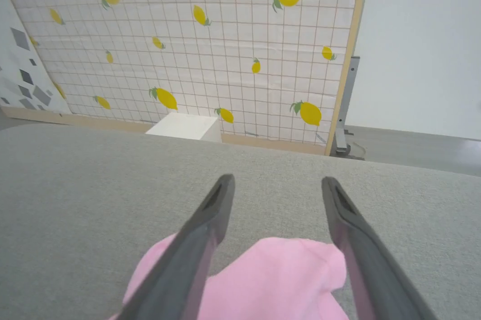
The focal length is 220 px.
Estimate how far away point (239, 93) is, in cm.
84.6
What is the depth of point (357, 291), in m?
0.067
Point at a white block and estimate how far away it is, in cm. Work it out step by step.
Location: (180, 125)
Edge pixels: (157, 123), (220, 130)
Apparent span = √((220 − 157)² + (130 − 123)²) = 63 px
Actual span ≈ 25.1 cm
Distance from the camera = focal length × actual span / apparent span = 220 × 25.1 / 63 = 87.7 cm
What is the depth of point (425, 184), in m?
0.318
